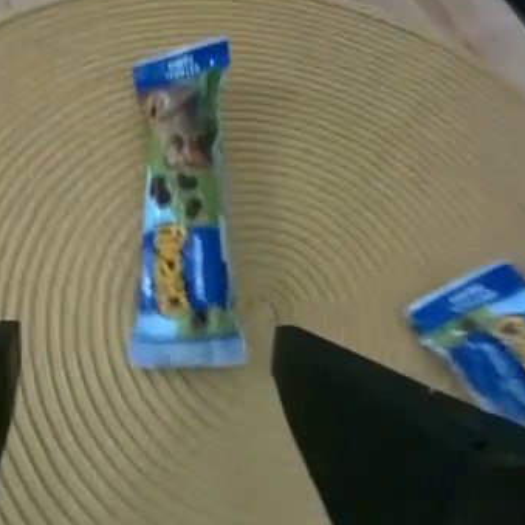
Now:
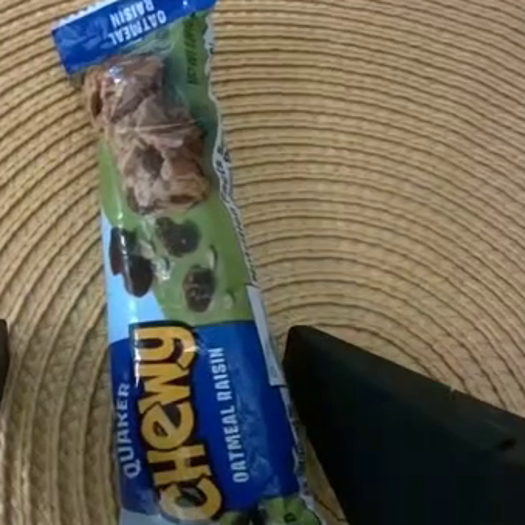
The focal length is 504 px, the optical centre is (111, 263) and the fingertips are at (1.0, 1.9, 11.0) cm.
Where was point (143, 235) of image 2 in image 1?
[168, 179]
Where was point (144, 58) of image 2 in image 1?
[183, 90]
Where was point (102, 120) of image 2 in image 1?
[155, 119]
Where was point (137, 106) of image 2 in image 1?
[174, 114]
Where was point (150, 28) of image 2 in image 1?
[189, 73]
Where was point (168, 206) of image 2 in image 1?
[184, 167]
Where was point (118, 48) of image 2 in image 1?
[169, 82]
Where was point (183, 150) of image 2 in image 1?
[196, 142]
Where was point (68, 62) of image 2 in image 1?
[139, 86]
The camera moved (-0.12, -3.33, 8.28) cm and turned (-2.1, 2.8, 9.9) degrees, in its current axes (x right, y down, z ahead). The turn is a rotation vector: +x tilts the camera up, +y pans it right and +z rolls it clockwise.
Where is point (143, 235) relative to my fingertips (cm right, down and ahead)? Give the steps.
Match in image 1: (168, 179)
Lens distortion: small
Corrected for the turn = (168, 179) rotated by (2.1, -2.8, -9.9) degrees = (127, 154)
Disparity in y = 154 - 235 = -81 px
Pixels from centre = 154 - 263 = -109 px
Depth = (focal length * move down - pixels from centre * move ahead) / disparity = (504 * (-3.33) - (-109) * 8.28) / (-81) = (-1678.32 - (-902.52)) / (-81) = -775.8 / (-81) = 9.6 cm
Right of the camera = (x - centre x) * depth / focal length = (143 - 111) * 9.6 / 504 = 0.6 cm
Down from the camera = (y - centre y) * depth / focal length = (235 - 263) * 9.6 / 504 = -0.5 cm
From the fingertips = (right, down, depth) - fingertips = (0.6, -0.5, 9.6) - (1.0, 1.9, 11.0) = (-0.4, -2.4, -1.4) cm
Between the fingers? no
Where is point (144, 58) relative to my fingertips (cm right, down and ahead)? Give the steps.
Match in image 1: (183, 90)
Lens distortion: small
Corrected for the turn = (183, 90) rotated by (2.1, -2.8, -9.9) degrees = (126, 62)
Disparity in x = 126 - 144 = -18 px
Pixels from centre = 126 - 111 = 15 px
Depth = (focal length * move right - pixels from centre * move ahead) / disparity = (504 * (-0.12) - 15 * 8.28) / (-18) = (-60.48 - 124.2) / (-18) = -184.68 / (-18) = 10.3 cm
Right of the camera = (x - centre x) * depth / focal length = (144 - 111) * 10.3 / 504 = 0.7 cm
Down from the camera = (y - centre y) * depth / focal length = (58 - 263) * 10.3 / 504 = -4.2 cm
From the fingertips = (right, down, depth) - fingertips = (0.7, -4.2, 10.3) - (1.0, 1.9, 11.0) = (-0.3, -6.1, -0.7) cm
Between the fingers? no
